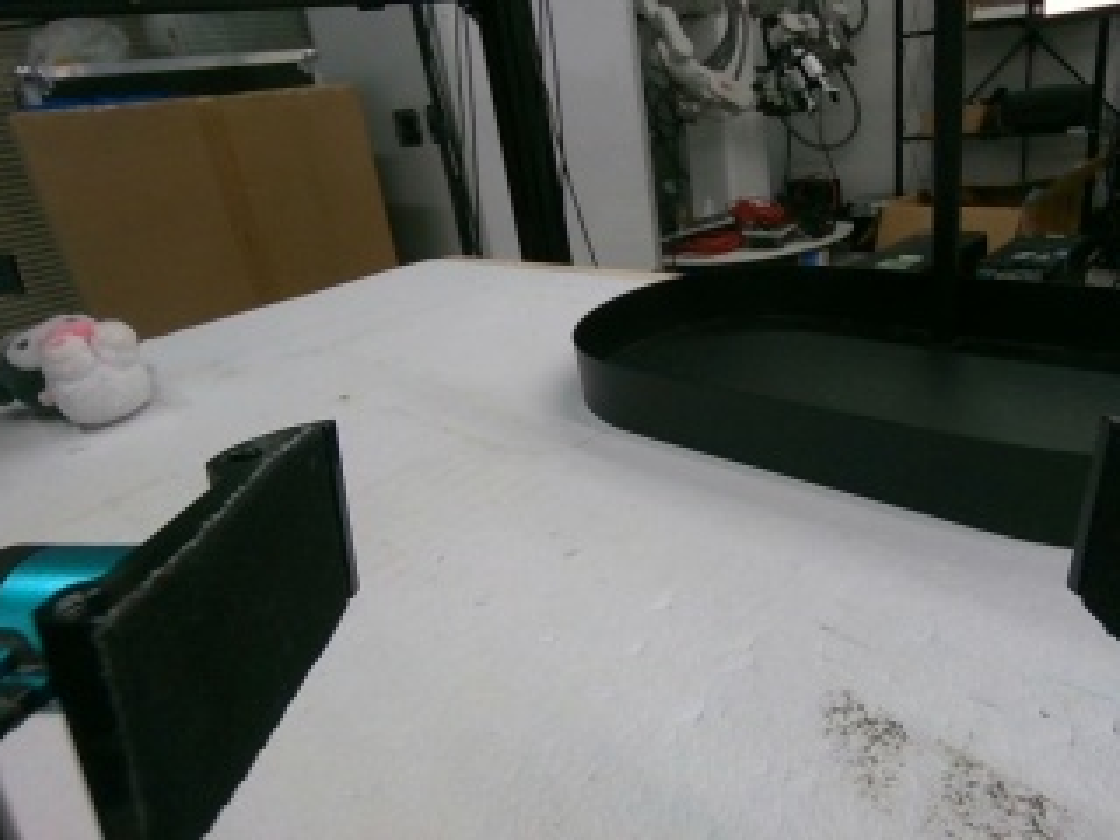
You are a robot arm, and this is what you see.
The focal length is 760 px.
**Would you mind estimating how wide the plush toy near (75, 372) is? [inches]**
2.1 inches.

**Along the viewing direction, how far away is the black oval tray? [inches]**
14.6 inches.

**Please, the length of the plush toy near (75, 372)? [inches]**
3.4 inches.

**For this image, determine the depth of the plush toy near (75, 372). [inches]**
16.1 inches.

